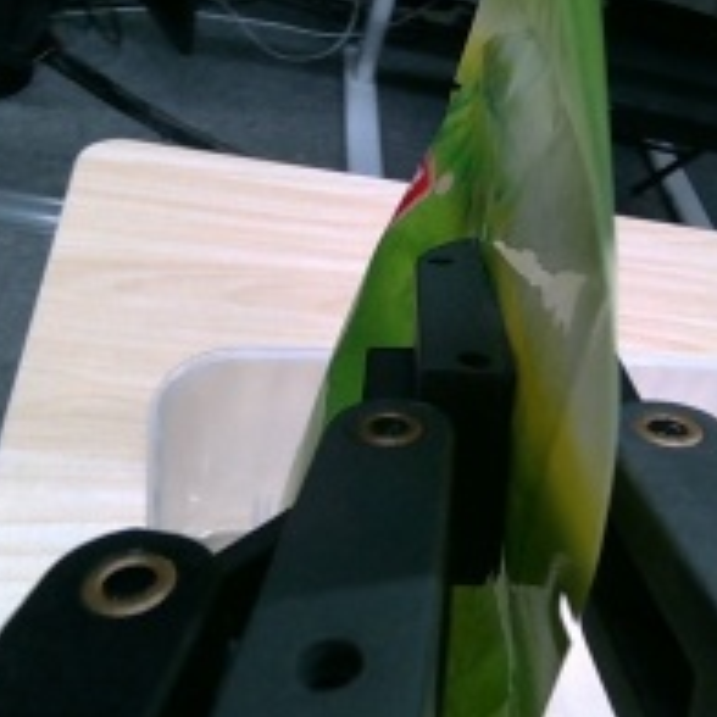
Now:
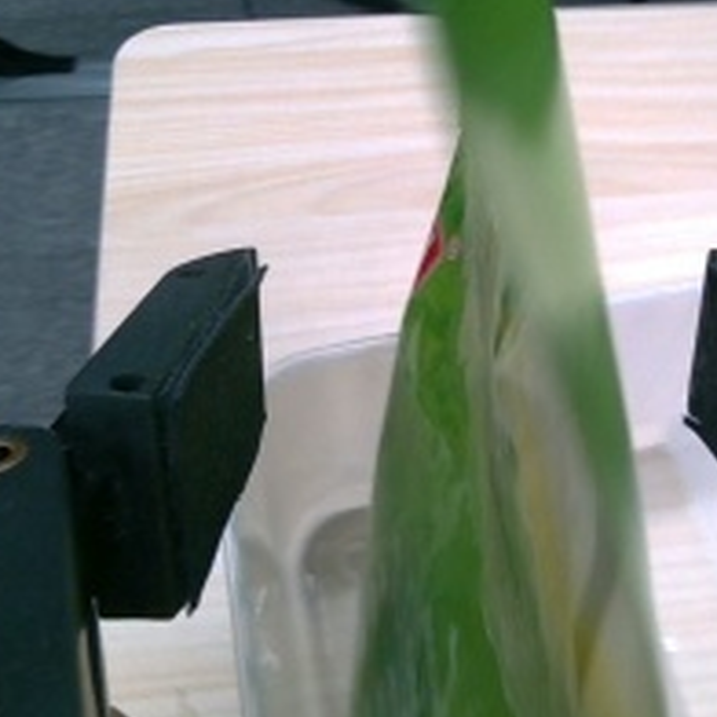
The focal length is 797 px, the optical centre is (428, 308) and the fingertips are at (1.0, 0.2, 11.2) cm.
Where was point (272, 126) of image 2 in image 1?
[204, 230]
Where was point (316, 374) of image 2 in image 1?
[233, 374]
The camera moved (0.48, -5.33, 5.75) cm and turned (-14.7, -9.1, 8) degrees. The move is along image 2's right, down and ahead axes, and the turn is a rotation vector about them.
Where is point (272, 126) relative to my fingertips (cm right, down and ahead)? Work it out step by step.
Match in image 1: (204, 230)
Lens distortion: small
Without the rotation = (204, 230) rotated by (14.7, 9.1, -8) degrees = (304, 45)
Disparity in y = 45 - 126 = -81 px
Pixels from centre = 45 - 308 = -263 px
Depth = (focal length * move down - pixels from centre * move ahead) / disparity = (797 * (-5.33) - (-263) * 5.75) / (-81) = (-4248.01 - (-1512.25)) / (-81) = -2735.76 / (-81) = 33.8 cm
Right of the camera = (x - centre x) * depth / focal length = (272 - 428) * 33.8 / 797 = -6.6 cm
Down from the camera = (y - centre y) * depth / focal length = (126 - 308) * 33.8 / 797 = -7.7 cm
Offset = (right, down, depth) - fingertips = (-6.6, -7.7, 33.8) - (1.0, 0.2, 11.2) = (-7.6, -7.9, 22.6) cm
Between the fingers? no
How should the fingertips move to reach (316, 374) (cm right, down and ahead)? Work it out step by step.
Match in image 1: (233, 374)
Lens distortion: small
Without the rotation = (233, 374) rotated by (14.7, 9.1, -8) degrees = (359, 187)
Disparity in y = 187 - 374 = -187 px
Pixels from centre = 187 - 308 = -121 px
Depth = (focal length * move down - pixels from centre * move ahead) / disparity = (797 * (-5.33) - (-121) * 5.75) / (-187) = (-4248.01 - (-695.75)) / (-187) = -3552.26 / (-187) = 19.0 cm
Right of the camera = (x - centre x) * depth / focal length = (316 - 428) * 19.0 / 797 = -2.7 cm
Down from the camera = (y - centre y) * depth / focal length = (374 - 308) * 19.0 / 797 = 1.6 cm
Offset = (right, down, depth) - fingertips = (-2.7, 1.6, 19.0) - (1.0, 0.2, 11.2) = (-3.7, 1.4, 7.8) cm
Between the fingers? no
